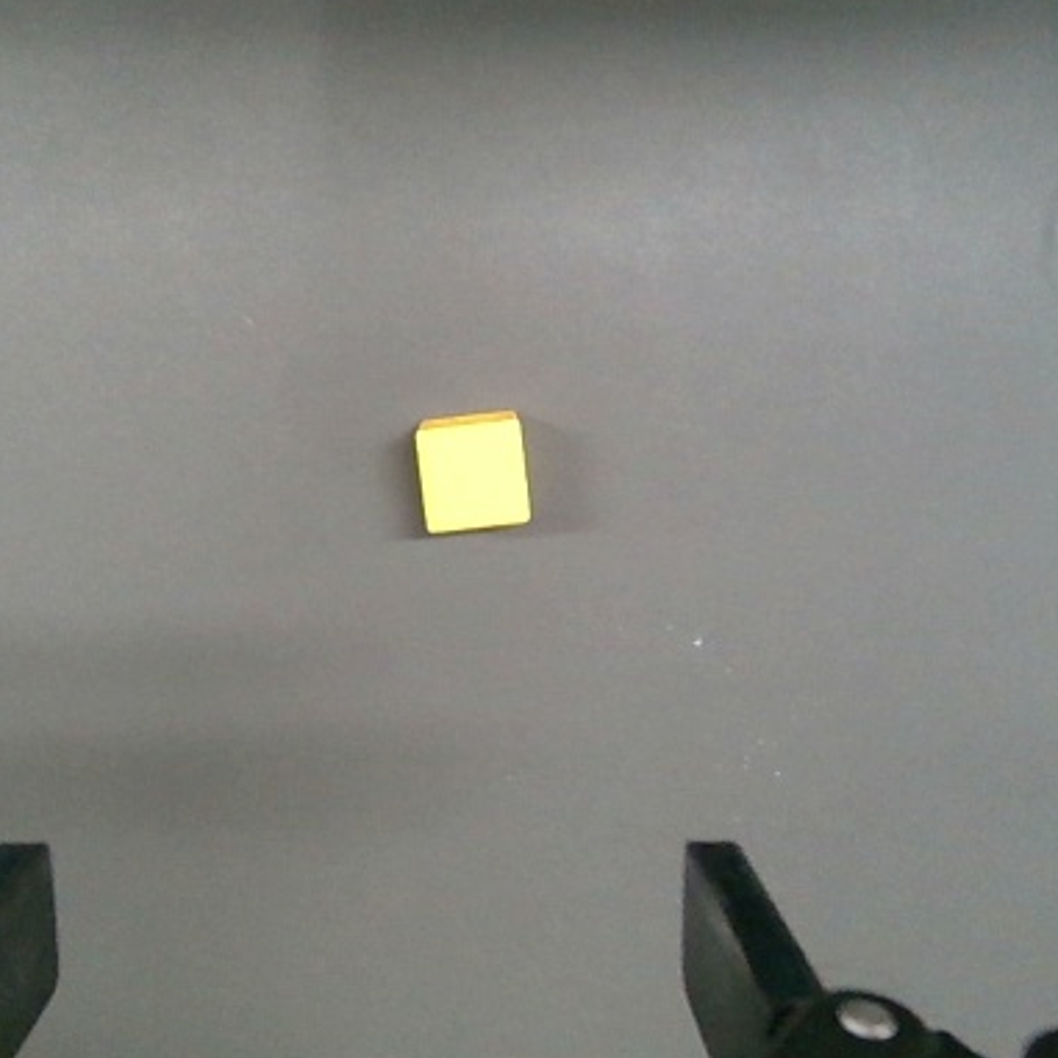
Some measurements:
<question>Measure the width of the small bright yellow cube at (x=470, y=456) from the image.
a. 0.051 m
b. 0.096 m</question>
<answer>a</answer>
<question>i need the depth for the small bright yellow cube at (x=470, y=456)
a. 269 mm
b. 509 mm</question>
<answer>b</answer>
